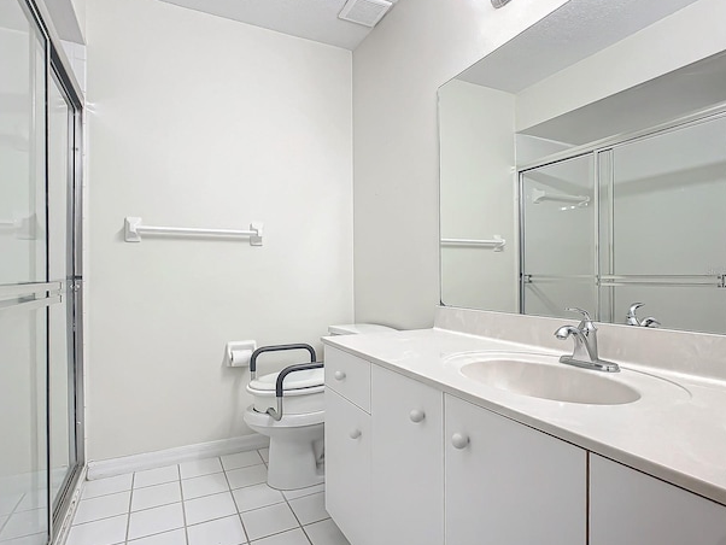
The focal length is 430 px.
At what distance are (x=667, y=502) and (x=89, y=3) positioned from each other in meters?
2.67

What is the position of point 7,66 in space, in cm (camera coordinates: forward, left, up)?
(108, 90, 52)

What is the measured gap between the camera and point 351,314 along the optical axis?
2575mm

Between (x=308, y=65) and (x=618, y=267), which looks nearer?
(x=618, y=267)

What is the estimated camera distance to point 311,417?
1831 millimetres

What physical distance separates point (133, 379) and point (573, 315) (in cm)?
196

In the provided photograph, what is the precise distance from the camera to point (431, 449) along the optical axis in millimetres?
993

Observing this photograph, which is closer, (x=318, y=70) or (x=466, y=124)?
(x=466, y=124)

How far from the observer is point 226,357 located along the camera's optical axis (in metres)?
2.26

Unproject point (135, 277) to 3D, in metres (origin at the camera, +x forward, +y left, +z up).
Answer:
(2.07, 1.10, -0.03)

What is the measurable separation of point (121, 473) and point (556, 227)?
86.4 inches

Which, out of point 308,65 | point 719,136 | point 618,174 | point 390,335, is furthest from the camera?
point 308,65

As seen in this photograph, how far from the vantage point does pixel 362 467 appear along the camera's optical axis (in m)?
1.29

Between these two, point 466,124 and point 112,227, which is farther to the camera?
point 112,227

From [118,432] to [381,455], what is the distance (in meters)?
1.51

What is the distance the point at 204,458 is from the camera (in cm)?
220

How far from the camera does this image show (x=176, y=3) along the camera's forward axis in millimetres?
2130

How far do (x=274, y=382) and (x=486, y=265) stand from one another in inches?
42.7

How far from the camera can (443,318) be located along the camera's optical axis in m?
1.79

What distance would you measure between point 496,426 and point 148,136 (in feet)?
6.81

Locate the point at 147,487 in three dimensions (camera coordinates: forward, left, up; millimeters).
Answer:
(1919, 966, -966)

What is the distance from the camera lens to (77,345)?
191cm

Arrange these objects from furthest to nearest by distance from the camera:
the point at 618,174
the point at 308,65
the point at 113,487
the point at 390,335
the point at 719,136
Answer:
the point at 308,65 > the point at 113,487 > the point at 390,335 > the point at 618,174 > the point at 719,136
